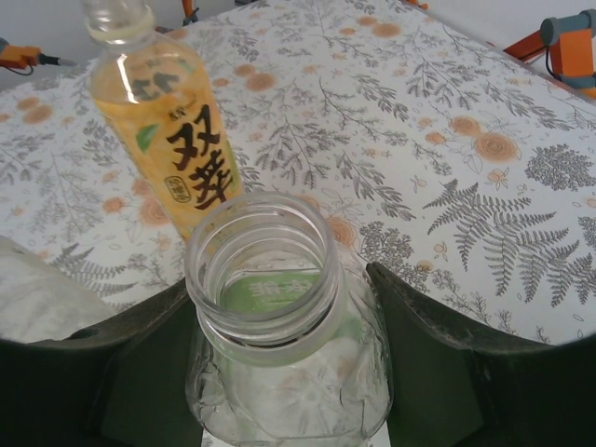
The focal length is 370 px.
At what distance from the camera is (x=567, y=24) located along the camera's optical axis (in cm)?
41.8

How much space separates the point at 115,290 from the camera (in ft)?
1.039

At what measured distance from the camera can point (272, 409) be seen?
103 millimetres

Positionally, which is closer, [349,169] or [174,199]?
[174,199]

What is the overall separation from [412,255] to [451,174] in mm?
102

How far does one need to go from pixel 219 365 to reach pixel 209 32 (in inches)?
23.59

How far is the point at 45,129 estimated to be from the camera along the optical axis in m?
0.471

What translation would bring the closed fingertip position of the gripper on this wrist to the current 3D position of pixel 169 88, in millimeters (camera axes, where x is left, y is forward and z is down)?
(64, 34, -87)

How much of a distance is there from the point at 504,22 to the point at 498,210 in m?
0.317

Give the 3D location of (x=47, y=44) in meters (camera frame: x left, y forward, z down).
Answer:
(0.407, 0.586, -0.287)

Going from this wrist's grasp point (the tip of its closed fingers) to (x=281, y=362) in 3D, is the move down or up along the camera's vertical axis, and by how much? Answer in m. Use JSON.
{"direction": "down", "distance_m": 0.020}

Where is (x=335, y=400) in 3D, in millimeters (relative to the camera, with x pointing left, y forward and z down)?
(-10, 103, 51)

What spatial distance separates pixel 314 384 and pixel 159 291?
9.54 inches

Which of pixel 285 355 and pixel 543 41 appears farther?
pixel 543 41

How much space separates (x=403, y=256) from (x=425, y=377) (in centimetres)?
22.8

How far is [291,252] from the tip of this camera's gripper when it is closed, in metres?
0.025

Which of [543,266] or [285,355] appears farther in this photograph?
[543,266]

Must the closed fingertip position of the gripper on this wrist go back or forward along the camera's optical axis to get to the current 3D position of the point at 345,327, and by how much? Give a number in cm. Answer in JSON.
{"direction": "back", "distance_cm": 3.7}

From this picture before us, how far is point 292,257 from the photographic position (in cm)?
12.6

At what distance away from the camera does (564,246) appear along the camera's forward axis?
11.61 inches

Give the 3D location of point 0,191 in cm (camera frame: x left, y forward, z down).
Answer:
(33.8, 40.9, -3.5)

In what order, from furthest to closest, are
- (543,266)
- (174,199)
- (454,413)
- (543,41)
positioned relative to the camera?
(543,41) > (543,266) > (174,199) > (454,413)

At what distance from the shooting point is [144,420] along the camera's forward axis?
0.076 m

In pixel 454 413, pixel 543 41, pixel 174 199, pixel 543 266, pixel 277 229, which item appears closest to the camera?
pixel 454 413

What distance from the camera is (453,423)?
0.071m

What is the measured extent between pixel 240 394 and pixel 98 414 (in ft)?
0.162

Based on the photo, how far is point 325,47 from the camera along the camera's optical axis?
0.515m
